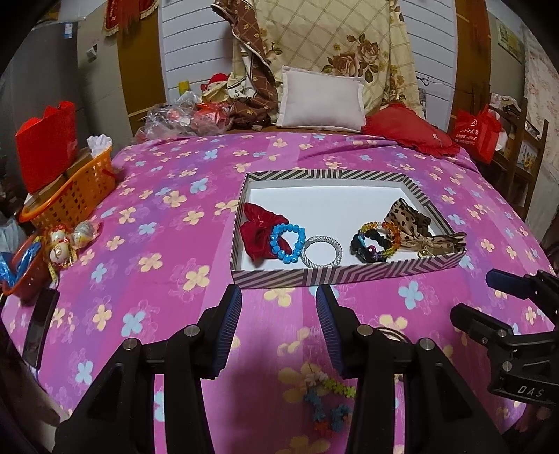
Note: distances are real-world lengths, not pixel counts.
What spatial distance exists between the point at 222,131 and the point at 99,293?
722 millimetres

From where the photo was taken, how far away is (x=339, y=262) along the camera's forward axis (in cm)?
26.9

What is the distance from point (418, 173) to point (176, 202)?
59.5 centimetres

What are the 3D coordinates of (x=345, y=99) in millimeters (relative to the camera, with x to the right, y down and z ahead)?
(304, -625, 819)

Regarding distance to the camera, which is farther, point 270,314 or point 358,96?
point 358,96

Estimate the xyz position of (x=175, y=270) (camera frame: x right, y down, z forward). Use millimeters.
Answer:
(-144, 50, 267)

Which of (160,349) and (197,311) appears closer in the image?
(160,349)

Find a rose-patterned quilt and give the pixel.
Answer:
(353, 45)

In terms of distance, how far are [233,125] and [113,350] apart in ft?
3.099

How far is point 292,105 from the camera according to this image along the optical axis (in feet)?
2.753

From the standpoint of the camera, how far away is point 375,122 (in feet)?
2.484

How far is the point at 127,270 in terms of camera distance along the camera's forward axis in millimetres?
265

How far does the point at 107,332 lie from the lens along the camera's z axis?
7.37 inches

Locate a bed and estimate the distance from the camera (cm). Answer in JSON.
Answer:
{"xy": [167, 217], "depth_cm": 35.4}

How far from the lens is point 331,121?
32.35 inches

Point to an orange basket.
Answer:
(75, 192)

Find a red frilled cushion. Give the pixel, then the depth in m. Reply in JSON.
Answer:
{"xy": [412, 131], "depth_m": 0.633}

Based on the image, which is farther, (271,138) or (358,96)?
(358,96)

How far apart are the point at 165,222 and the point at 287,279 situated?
0.820 ft

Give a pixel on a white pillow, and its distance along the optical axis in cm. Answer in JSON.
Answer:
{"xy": [321, 99], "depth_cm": 81.6}

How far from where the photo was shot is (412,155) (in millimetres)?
571

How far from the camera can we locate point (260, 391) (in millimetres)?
159
